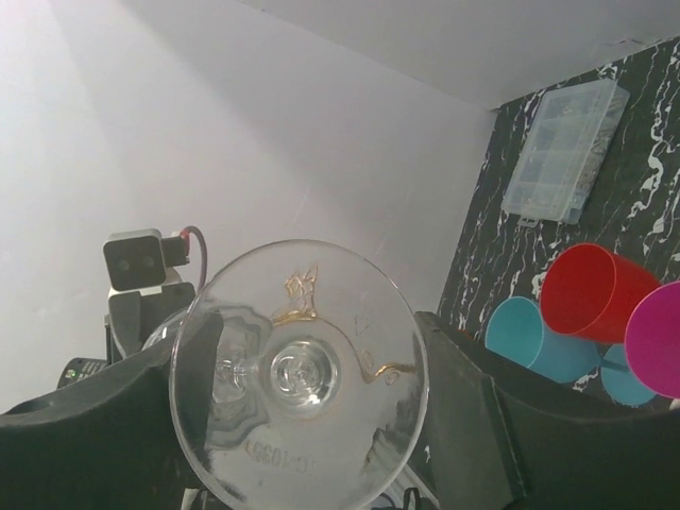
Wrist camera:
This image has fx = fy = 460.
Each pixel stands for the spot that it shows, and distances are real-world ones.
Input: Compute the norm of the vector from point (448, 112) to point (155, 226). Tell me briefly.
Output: Roughly 64.4 cm.
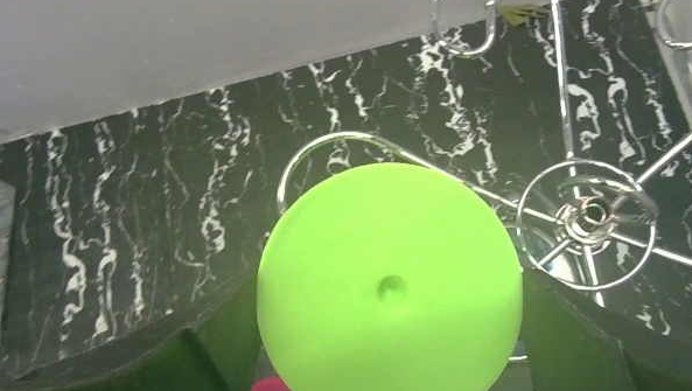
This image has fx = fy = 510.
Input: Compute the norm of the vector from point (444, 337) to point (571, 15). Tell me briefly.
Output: Roughly 55.0 cm.
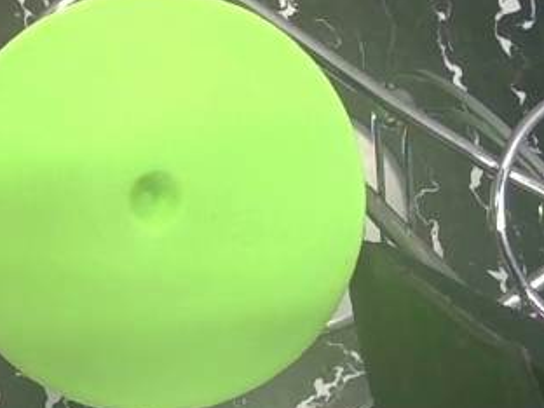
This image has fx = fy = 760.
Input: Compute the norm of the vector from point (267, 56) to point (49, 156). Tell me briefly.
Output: Roughly 4.2 cm.
